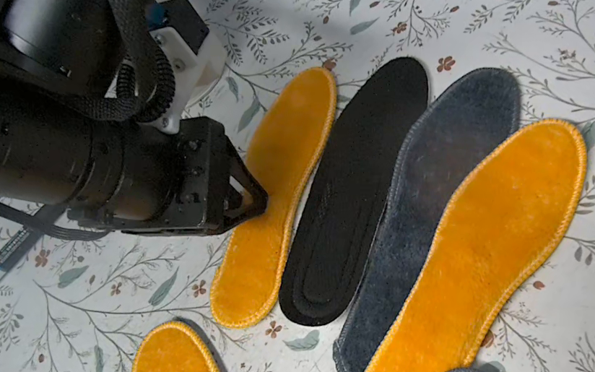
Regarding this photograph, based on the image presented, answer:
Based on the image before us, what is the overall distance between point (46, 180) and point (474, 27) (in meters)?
0.342

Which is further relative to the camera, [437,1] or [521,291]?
[437,1]

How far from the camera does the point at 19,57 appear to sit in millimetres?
250

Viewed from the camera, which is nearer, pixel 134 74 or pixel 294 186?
pixel 134 74

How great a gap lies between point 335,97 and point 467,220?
186 mm

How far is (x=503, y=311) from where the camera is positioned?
0.282m

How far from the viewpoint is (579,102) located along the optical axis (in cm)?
33.9

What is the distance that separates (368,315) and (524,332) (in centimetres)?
10.4

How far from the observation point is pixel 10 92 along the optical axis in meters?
0.261

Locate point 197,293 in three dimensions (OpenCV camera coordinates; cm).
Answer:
(-7.7, 8.3, 41.7)

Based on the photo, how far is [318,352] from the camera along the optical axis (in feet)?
1.096

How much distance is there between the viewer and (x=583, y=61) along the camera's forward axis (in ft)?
1.168

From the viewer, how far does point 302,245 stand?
0.377 meters

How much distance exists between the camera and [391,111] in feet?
1.351

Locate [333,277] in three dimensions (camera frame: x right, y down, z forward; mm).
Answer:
(26, 62, 353)

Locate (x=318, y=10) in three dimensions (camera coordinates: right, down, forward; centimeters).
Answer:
(2.9, -16.5, 54.8)

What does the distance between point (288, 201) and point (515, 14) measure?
0.810ft

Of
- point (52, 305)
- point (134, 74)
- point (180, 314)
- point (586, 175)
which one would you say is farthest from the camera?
point (52, 305)

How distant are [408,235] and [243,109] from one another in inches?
9.39

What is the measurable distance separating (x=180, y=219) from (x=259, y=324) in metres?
0.099

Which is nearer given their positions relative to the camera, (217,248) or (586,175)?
(586,175)

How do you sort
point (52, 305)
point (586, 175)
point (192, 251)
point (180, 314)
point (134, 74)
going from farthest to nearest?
1. point (52, 305)
2. point (192, 251)
3. point (180, 314)
4. point (586, 175)
5. point (134, 74)

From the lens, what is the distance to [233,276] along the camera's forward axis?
406 millimetres
